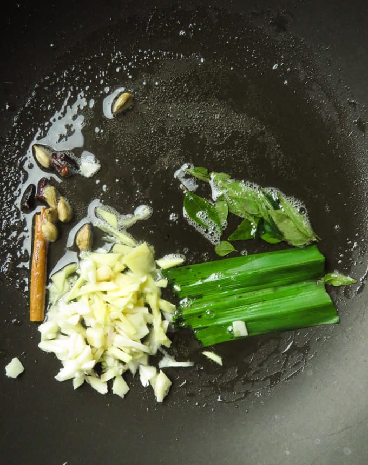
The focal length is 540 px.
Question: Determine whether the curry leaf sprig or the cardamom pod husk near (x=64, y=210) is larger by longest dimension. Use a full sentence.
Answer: In the comparison of the curry leaf sprig and the cardamom pod husk near (x=64, y=210), the larger is the curry leaf sprig.

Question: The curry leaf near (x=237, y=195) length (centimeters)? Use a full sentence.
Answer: The longest measurement of the curry leaf near (x=237, y=195) is around 2.8 centimetres.

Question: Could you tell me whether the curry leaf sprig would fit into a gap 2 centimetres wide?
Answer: nope

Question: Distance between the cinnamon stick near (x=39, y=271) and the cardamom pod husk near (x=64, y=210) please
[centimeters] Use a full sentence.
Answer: In the real scene, the cinnamon stick near (x=39, y=271) and the cardamom pod husk near (x=64, y=210) are separated by 3.0 centimetres, point to point.

